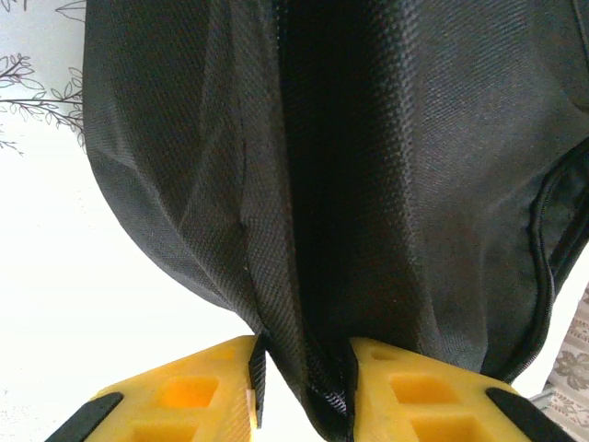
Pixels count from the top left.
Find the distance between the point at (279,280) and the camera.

7.1 centimeters

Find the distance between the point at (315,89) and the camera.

6.7 centimeters

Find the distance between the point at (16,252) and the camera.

14.1 centimeters

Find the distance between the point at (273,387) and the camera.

24.5 centimeters

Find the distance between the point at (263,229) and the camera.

7.0 centimeters

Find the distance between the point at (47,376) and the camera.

16.1 centimeters

